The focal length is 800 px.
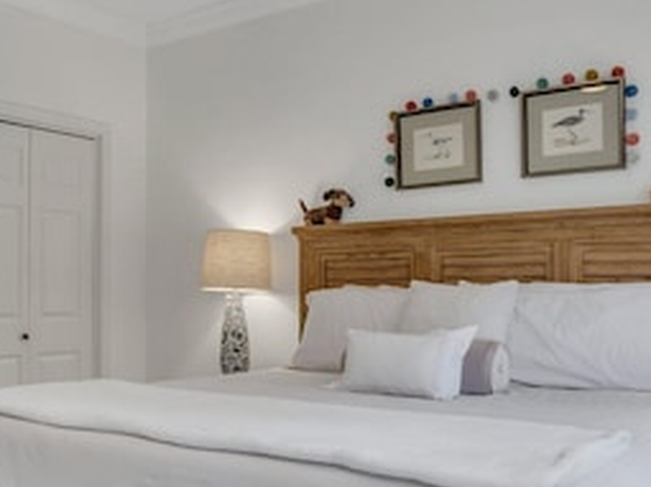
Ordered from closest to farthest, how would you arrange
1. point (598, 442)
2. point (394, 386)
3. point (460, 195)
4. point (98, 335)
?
point (598, 442) < point (394, 386) < point (460, 195) < point (98, 335)

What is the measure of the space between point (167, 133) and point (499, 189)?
2068 millimetres

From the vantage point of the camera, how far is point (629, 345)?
9.06 feet

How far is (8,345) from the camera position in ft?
13.0

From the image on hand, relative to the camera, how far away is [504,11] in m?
3.59

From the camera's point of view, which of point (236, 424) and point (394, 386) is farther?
point (394, 386)

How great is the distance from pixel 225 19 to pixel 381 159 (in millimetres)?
1290

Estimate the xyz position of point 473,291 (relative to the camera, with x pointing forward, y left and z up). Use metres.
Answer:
(3.07, -0.55, -0.19)

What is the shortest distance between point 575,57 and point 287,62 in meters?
1.49

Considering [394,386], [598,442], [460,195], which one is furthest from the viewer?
[460,195]

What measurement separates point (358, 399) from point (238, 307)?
168 cm

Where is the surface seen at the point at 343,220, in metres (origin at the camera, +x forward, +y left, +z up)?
(3.99, -0.08, 0.11)

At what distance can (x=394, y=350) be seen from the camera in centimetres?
266

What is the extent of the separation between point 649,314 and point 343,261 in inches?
60.2

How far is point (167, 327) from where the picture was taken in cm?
460

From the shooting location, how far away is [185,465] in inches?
64.2

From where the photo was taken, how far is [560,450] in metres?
1.49

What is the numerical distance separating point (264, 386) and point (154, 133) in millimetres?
2396

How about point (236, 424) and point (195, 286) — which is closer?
point (236, 424)

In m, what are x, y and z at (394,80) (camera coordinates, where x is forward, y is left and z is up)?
(3.86, -0.31, 0.76)

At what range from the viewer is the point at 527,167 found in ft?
11.4

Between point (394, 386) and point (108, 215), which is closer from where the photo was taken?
point (394, 386)

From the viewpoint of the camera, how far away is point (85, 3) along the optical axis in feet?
14.2
